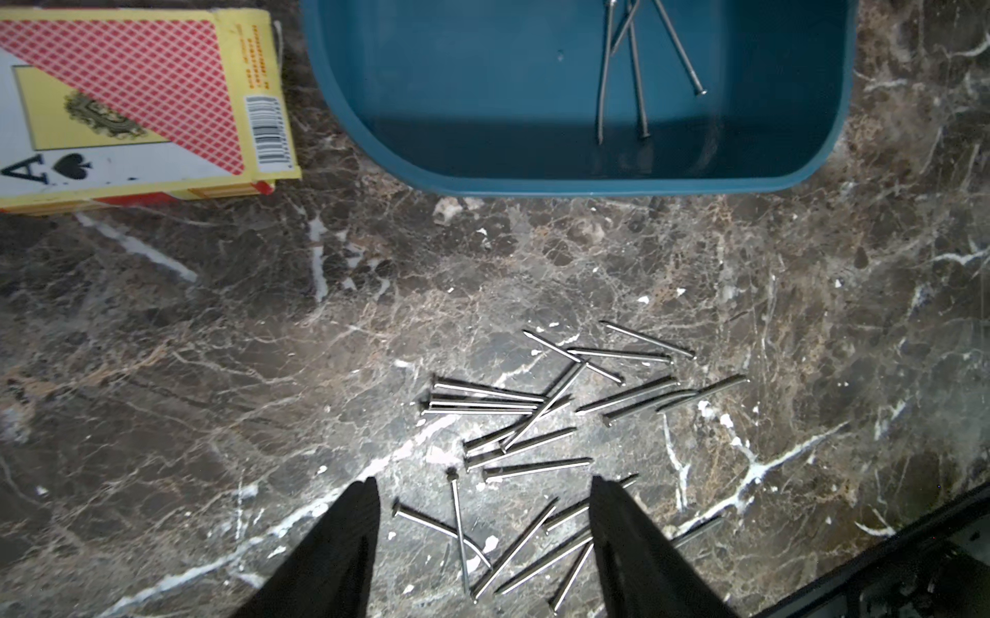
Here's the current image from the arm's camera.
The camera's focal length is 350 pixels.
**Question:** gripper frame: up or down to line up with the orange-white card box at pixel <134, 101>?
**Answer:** Up

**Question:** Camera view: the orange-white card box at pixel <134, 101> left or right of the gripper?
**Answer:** Left

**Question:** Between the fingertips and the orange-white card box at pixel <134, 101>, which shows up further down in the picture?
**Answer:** The fingertips

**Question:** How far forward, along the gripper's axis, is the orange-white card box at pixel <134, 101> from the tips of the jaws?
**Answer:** 3.6 in

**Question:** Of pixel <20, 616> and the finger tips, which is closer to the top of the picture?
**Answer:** The finger tips

